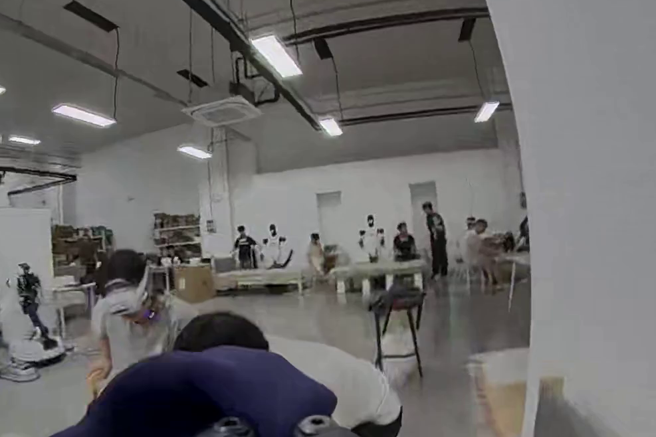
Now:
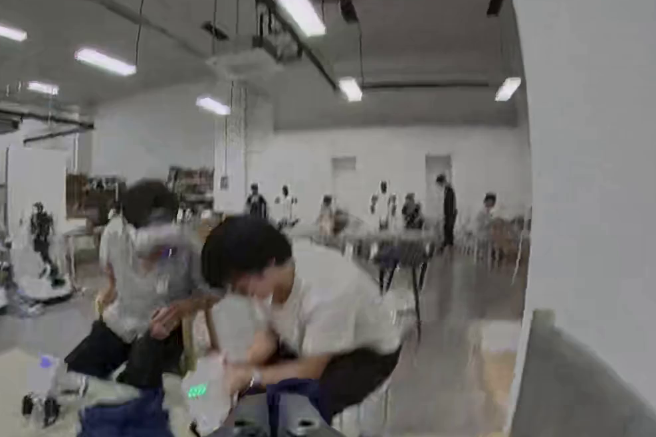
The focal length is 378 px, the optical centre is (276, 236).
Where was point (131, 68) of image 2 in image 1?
[110, 120]
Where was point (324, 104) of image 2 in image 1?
[304, 143]
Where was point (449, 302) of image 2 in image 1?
[447, 336]
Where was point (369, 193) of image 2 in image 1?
[357, 227]
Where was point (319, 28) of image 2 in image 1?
[295, 70]
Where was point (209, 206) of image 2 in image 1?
[197, 251]
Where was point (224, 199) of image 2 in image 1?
[212, 243]
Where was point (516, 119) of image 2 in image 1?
[497, 140]
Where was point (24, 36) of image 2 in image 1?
[2, 90]
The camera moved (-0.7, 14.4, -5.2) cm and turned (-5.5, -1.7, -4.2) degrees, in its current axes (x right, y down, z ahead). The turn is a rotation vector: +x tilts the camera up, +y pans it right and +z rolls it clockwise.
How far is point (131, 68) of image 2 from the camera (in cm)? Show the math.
Match in image 1: (110, 120)
Lens distortion: too large to triangulate
Depth by eye ≈ 587.7 cm
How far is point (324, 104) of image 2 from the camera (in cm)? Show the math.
Match in image 1: (304, 143)
Lens distortion: small
With the camera's turn undone = (304, 143) rotated by (5.5, 1.7, 4.2) degrees = (325, 106)
Parallax in y = 106 - 104 = 2 px, too small to triangulate
Depth by eye ≈ 862.5 cm
